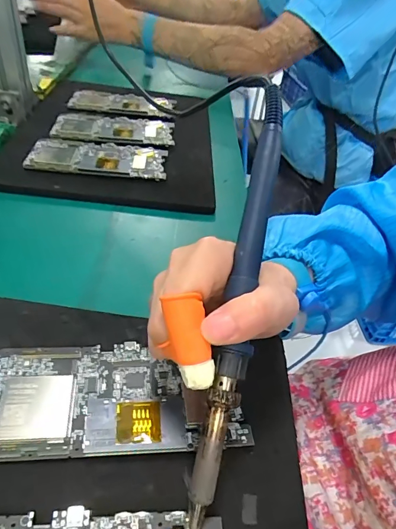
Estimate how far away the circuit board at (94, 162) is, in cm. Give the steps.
Endpoints: (29, 153), (164, 165)
Actual span ≈ 16.0 cm
Span in the image = √((164 − 29)² + (165 − 153)²) = 136 px
Focal length ≈ 370 px
Depth = focal length × actual span ÷ span in the image = 370 × 16.0 ÷ 136 = 43.5 cm
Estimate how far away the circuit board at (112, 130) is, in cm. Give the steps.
Endpoints: (53, 125), (173, 134)
Actual span ≈ 16.1 cm
Span in the image = √((173 − 53)² + (134 − 125)²) = 120 px
Depth = focal length × actual span ÷ span in the image = 370 × 16.1 ÷ 120 = 49.6 cm
